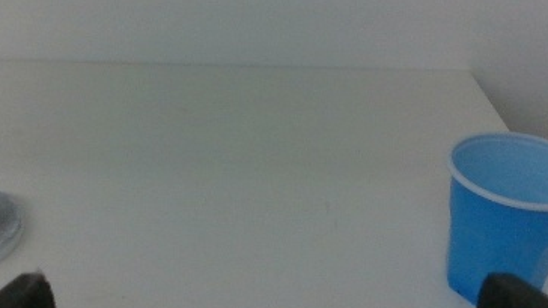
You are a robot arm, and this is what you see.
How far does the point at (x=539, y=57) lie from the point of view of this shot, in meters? 0.642 meters
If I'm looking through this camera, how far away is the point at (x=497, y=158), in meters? 0.374 meters
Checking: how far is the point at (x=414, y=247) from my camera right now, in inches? 16.3 inches
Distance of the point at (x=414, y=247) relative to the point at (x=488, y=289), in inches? 11.9 inches
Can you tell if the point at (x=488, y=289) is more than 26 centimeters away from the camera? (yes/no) no
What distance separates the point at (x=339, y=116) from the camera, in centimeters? 55.7 centimeters
